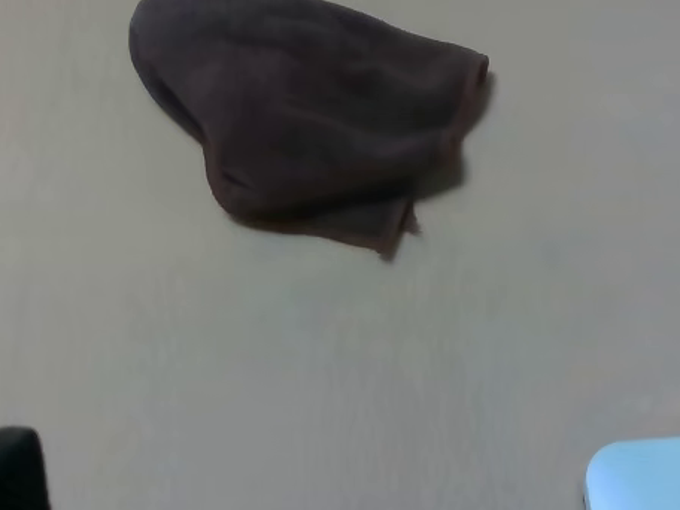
In this image, the depth of the surface at (597, 160) is roughly 0.46 metres.
The range from the camera to the surface at (24, 297) is 0.44 metres.
The distance between the lens and the surface at (519, 370) is 0.39 metres.
The camera depth at the surface at (231, 482) is 0.37 metres.
